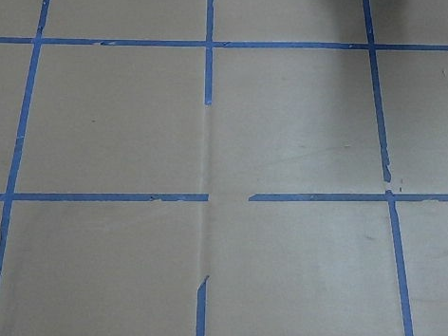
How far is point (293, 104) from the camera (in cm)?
92.7
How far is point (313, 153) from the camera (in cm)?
89.1
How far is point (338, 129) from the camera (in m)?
0.909
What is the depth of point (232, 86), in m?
0.937
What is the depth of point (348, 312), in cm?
78.9
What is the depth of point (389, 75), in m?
0.955
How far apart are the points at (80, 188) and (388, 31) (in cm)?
49.8
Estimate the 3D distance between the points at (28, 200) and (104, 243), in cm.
11.5
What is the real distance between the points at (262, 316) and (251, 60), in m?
0.357
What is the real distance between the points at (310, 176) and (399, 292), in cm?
18.1
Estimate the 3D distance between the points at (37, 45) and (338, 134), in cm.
44.8
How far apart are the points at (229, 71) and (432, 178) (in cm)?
31.7
